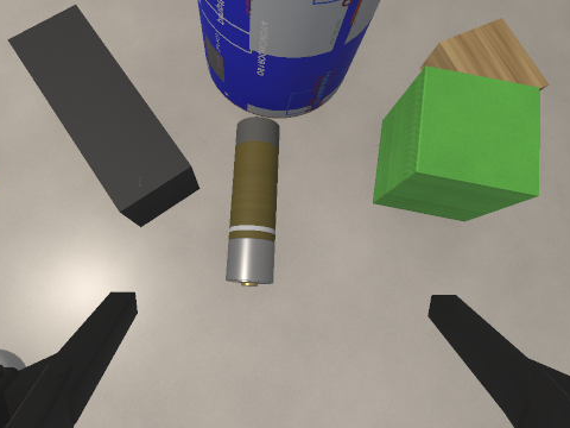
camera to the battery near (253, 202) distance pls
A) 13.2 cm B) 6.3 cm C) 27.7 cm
A)
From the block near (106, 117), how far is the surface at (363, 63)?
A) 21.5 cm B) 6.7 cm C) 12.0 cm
C)
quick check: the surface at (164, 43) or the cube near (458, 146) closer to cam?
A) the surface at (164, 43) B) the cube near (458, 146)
B)
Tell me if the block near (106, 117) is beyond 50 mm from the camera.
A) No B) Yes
B)
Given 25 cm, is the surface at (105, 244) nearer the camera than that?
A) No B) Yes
B)
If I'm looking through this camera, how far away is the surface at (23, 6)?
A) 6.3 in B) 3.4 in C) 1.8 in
A)
